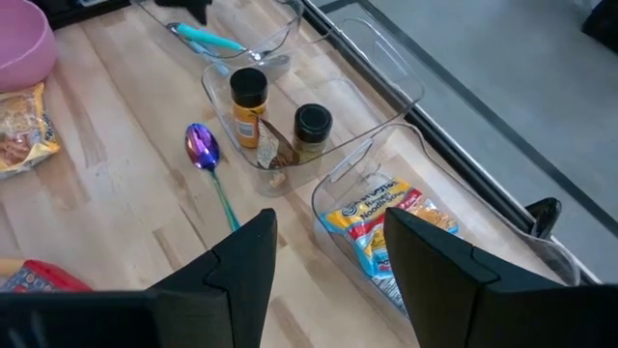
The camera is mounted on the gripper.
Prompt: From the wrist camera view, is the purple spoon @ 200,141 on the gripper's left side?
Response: Yes.

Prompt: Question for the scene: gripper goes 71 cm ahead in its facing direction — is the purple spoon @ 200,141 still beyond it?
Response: No.

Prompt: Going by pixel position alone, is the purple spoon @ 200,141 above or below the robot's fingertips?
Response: Above.

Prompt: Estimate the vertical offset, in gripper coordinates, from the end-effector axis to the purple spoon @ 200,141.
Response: Down 5.6 cm.

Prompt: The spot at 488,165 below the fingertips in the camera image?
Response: No.

